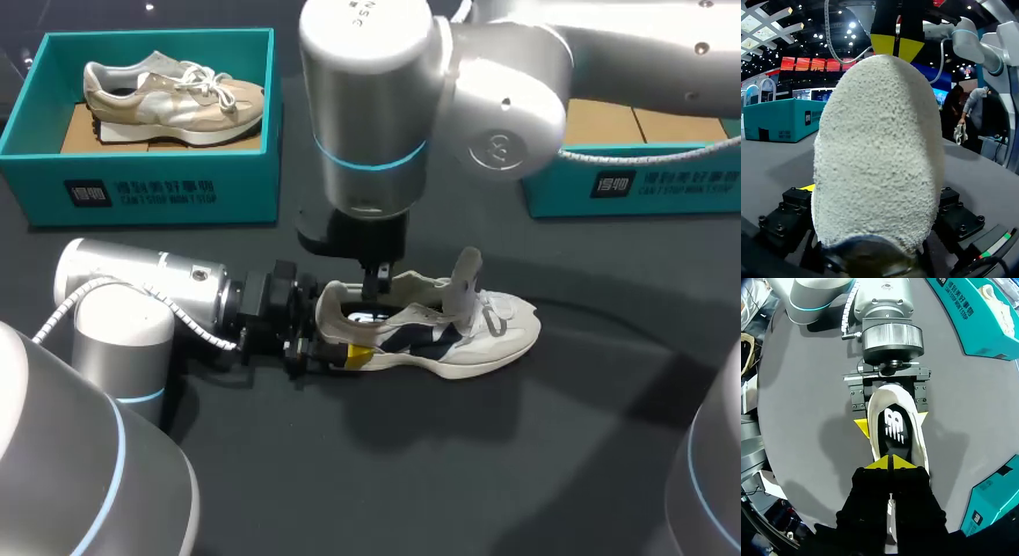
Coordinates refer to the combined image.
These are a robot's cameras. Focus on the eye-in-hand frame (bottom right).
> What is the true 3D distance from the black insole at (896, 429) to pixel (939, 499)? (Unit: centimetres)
approx. 25.9 cm
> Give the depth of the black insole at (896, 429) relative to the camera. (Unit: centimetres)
approx. 19.9 cm
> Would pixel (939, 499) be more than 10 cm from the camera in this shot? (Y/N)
Y
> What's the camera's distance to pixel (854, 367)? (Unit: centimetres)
approx. 23.3 cm
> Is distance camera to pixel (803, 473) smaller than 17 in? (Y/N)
Y
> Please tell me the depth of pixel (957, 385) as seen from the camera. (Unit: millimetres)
approx. 236 mm
